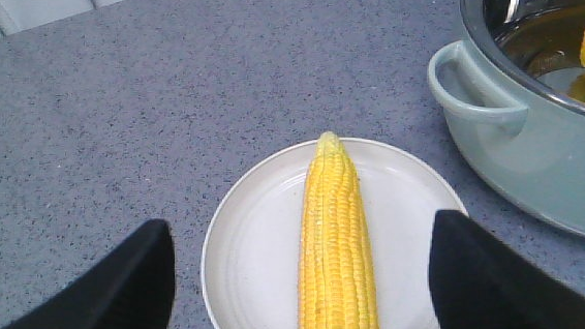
[request] is the corn near (338, 322) more right than the gripper fingers
Reply YES or NO.
[reply] YES
[request] Is the corn near (338, 322) still farther away than 29 centimeters along the line the tool tip is pointing? Reply YES or NO.
[reply] NO
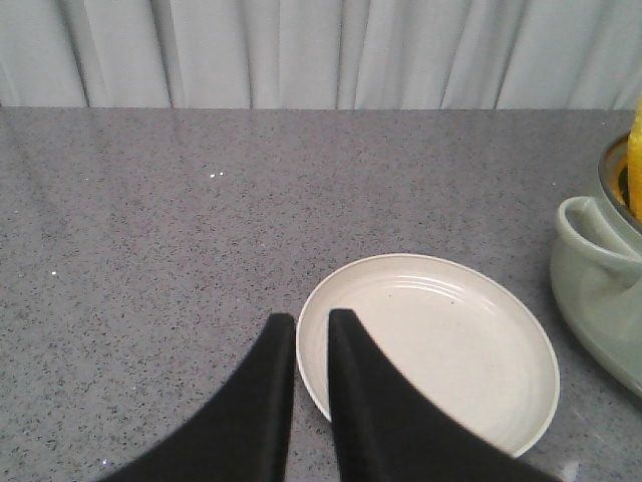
[request] is the cream plate more right than the gripper fingers
Reply YES or NO.
[reply] YES
[request] Is the cream plate still farther away than 10 centimeters along the line the tool tip is pointing? Reply YES or NO.
[reply] YES
